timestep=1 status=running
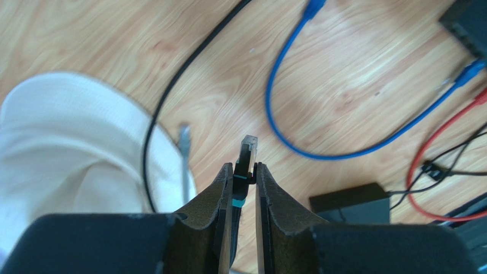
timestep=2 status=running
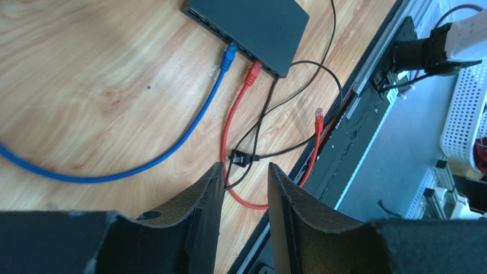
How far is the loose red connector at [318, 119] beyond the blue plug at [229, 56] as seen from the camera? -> 7.3 centimeters.
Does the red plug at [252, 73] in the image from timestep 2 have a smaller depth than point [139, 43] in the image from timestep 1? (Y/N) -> N.
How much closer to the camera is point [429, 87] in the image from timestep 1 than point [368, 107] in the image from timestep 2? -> 20.9 centimeters.
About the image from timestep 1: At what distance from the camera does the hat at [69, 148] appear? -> 26.4 centimeters.
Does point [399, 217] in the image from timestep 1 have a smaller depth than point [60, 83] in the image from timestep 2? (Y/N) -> N.
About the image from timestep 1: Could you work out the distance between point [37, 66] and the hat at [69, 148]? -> 10.4 centimeters.
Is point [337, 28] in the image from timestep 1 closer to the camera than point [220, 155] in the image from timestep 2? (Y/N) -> Y.
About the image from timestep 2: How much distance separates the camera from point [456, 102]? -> 77.4 centimeters.
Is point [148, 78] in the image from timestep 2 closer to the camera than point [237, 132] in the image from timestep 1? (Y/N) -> Y.
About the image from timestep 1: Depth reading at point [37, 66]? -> 27.8 centimeters.
